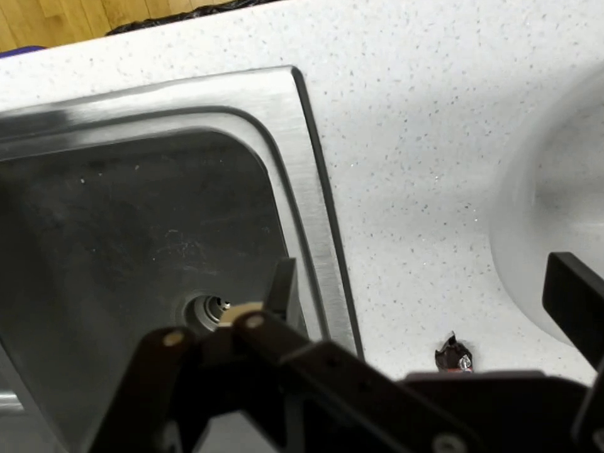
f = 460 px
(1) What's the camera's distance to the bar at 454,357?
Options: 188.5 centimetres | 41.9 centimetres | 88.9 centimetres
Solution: 41.9 centimetres
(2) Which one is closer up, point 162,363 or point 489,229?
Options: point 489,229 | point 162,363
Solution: point 162,363
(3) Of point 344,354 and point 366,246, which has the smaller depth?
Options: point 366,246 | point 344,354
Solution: point 344,354
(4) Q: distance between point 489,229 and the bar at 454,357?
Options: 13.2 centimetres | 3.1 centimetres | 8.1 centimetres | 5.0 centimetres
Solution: 13.2 centimetres
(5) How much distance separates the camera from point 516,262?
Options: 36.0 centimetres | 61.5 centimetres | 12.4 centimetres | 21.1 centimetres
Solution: 36.0 centimetres
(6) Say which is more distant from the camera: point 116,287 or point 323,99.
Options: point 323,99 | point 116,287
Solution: point 116,287
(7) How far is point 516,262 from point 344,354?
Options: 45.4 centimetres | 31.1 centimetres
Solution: 31.1 centimetres
